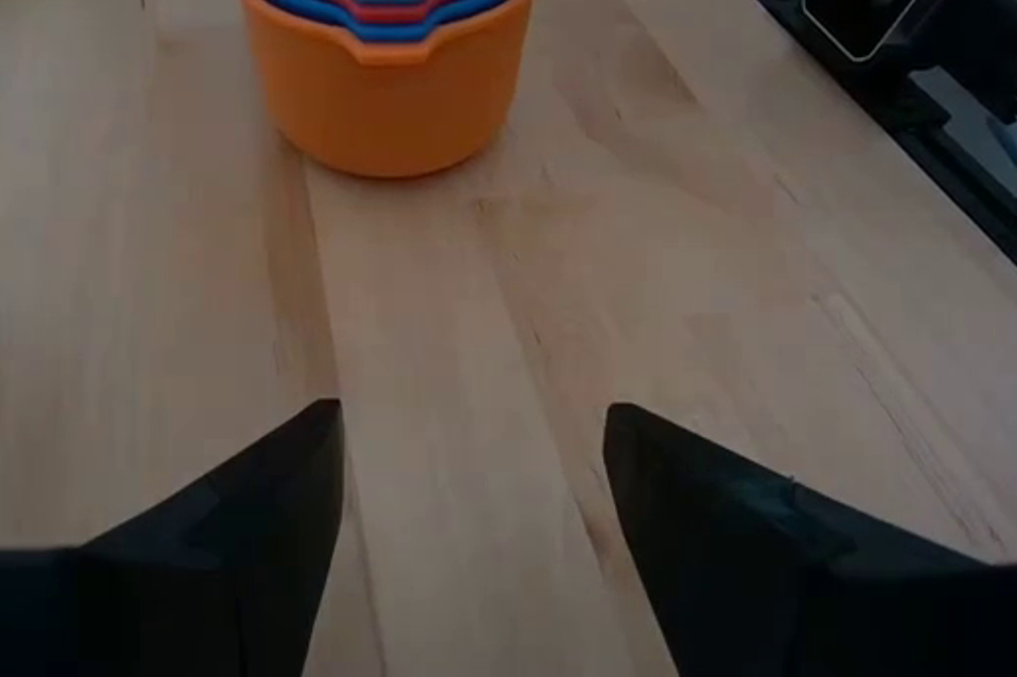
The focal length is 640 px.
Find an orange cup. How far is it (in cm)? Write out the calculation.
Pixel: (388, 109)
Edge pixels: (258, 71), (517, 71)
Apparent size = 517 - 258 = 259 px
Real size ≈ 7.2 cm
Depth = focal length * real size / apparent size = 640 * 7.2 / 259 = 17.8 cm
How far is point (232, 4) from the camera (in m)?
0.249
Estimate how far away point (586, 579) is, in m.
0.128
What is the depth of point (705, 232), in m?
0.186
